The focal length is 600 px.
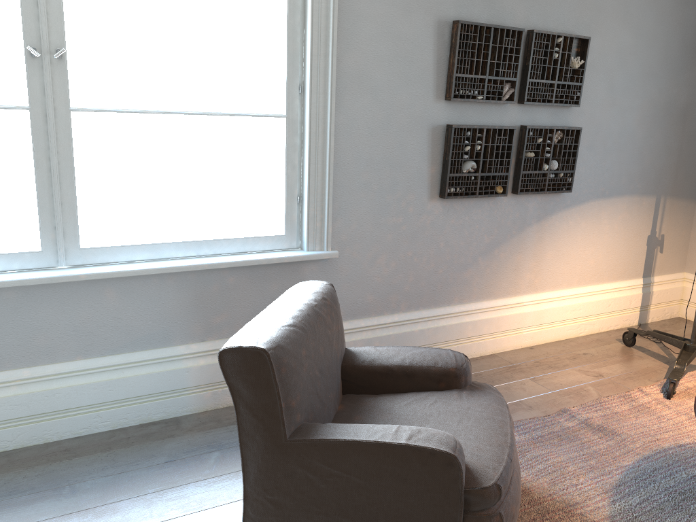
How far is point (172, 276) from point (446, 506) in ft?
5.51

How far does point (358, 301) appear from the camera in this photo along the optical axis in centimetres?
337

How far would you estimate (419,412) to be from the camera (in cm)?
221

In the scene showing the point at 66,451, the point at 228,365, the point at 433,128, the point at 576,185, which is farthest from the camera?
the point at 576,185

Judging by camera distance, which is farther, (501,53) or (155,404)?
(501,53)

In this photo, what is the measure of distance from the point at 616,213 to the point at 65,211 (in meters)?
3.51

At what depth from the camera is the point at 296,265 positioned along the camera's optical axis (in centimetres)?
314

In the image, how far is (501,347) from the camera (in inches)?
155

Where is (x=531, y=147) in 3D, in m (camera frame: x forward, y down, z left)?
(3.65, -0.67, -1.11)

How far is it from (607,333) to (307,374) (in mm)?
3098

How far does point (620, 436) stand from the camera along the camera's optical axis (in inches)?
112

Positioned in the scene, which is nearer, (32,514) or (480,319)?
(32,514)

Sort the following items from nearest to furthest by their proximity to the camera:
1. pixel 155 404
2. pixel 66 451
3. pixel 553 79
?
pixel 66 451 → pixel 155 404 → pixel 553 79

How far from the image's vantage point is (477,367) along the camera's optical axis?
3682 mm

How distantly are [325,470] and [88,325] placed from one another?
1453 millimetres

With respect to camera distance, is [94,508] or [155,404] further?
[155,404]

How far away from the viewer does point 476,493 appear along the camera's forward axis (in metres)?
1.76

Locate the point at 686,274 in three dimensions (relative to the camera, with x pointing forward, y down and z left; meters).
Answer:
(4.74, 0.14, -2.67)

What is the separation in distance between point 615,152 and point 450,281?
5.01ft

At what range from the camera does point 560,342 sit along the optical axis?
4.15 m

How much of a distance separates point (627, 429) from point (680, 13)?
2.90 metres

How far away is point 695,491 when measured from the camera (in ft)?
8.11

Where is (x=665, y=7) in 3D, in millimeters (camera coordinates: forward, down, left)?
(4014, -1660, -2116)
